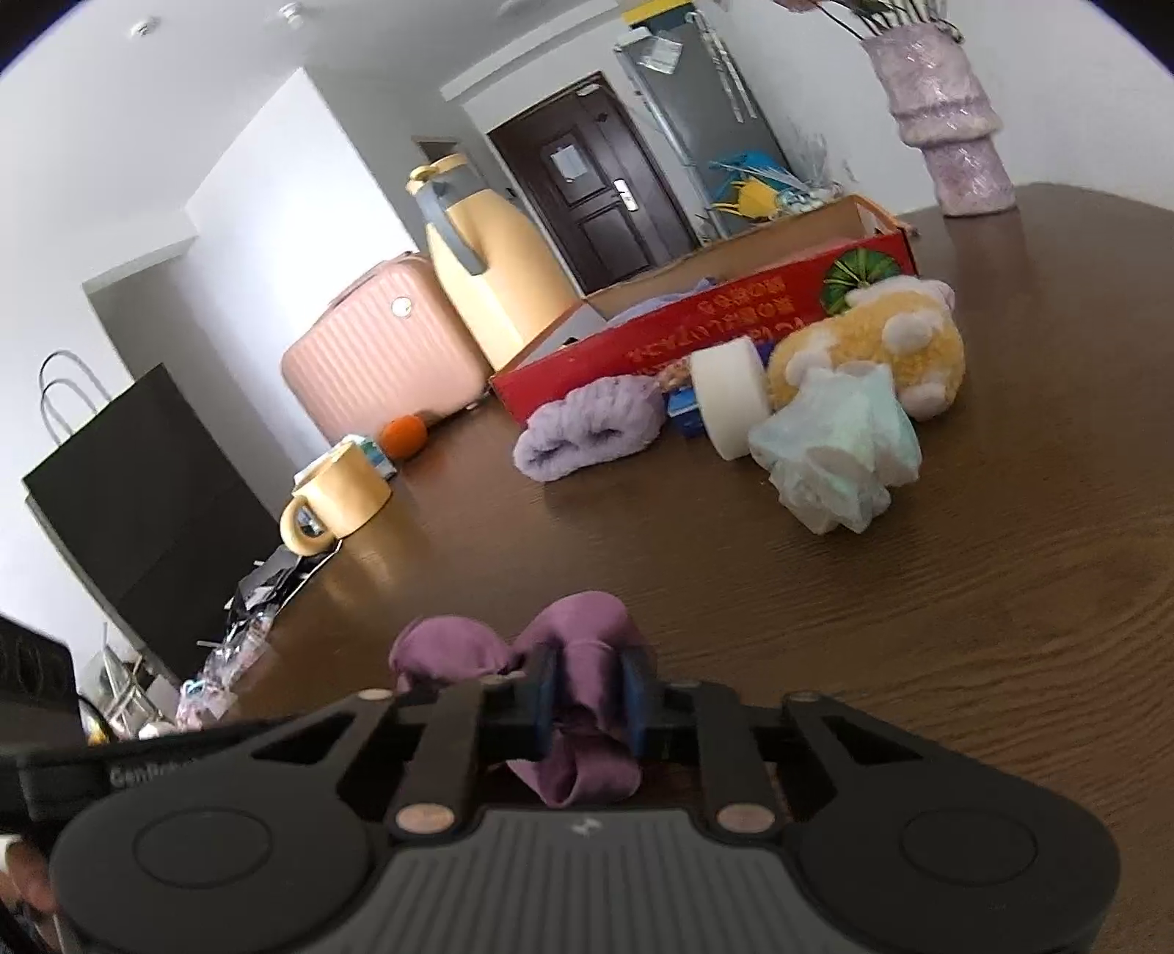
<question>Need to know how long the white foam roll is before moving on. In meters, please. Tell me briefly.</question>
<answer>0.055 metres or so.</answer>
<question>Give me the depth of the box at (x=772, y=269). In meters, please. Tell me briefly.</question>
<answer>Its depth is about 0.302 metres.</answer>
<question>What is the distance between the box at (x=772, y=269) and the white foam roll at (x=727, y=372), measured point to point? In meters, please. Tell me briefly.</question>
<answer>Best guess: 0.110 metres.</answer>
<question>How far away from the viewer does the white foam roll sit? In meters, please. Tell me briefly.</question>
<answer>Roughly 0.254 metres from the viewpoint.</answer>
